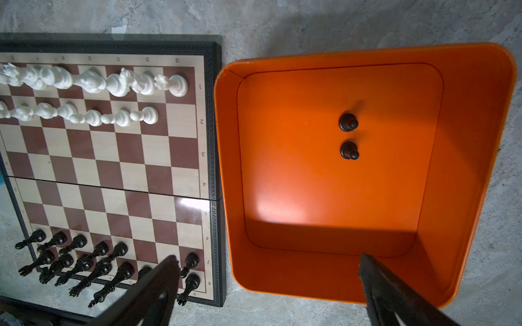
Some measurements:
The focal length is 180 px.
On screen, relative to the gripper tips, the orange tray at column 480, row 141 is higher.
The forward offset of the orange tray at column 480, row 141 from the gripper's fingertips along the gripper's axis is 51 millimeters.
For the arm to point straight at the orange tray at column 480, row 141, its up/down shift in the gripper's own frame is 43 millimeters up.
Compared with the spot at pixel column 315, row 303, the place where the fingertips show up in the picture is higher.
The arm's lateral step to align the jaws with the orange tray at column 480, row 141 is 142 millimeters right.
